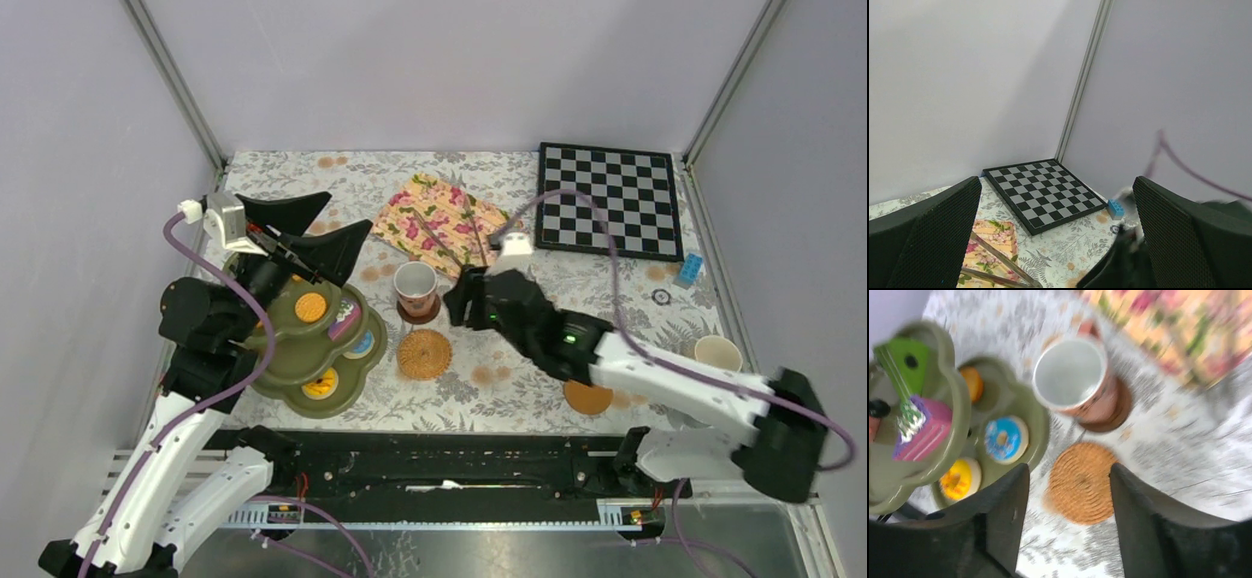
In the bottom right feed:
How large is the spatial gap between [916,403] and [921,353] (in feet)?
0.289

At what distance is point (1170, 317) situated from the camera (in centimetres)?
33.3

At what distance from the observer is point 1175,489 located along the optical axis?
292 millimetres

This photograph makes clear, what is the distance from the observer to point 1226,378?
0.292m

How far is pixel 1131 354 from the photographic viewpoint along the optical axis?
0.351 m

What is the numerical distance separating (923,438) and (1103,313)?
0.298 metres

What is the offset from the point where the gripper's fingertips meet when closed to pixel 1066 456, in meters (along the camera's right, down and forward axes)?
(0.003, 0.011, 0.210)

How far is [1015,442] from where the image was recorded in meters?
0.367

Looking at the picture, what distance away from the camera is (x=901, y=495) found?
11.42 inches

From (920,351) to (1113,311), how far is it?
0.864 feet

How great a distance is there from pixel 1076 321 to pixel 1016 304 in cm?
13.8

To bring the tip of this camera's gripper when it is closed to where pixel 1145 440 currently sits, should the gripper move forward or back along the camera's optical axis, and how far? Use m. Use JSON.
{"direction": "forward", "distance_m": 0.170}

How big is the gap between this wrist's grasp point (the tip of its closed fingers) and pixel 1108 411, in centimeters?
17.1

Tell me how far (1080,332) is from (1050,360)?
139 mm

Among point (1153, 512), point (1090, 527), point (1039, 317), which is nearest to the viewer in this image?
point (1153, 512)

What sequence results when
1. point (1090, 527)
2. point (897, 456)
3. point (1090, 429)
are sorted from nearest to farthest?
1. point (897, 456)
2. point (1090, 527)
3. point (1090, 429)

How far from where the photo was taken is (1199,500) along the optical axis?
0.916 feet

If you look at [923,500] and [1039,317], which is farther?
[923,500]

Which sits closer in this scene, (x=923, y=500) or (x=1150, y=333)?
(x=1150, y=333)

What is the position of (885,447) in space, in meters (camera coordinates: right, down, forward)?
(-0.212, 0.017, 0.321)

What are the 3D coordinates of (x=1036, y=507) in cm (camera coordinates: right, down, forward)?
(-3.3, 10.3, 36.7)

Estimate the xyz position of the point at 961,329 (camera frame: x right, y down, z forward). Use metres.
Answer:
(-0.197, -0.210, 0.524)

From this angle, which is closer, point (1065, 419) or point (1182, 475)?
point (1182, 475)

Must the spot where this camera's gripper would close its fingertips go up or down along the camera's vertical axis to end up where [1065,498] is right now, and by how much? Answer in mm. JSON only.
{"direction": "down", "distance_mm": 67}

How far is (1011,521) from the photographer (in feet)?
0.357

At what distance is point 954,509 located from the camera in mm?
85

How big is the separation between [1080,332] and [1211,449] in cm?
24.7
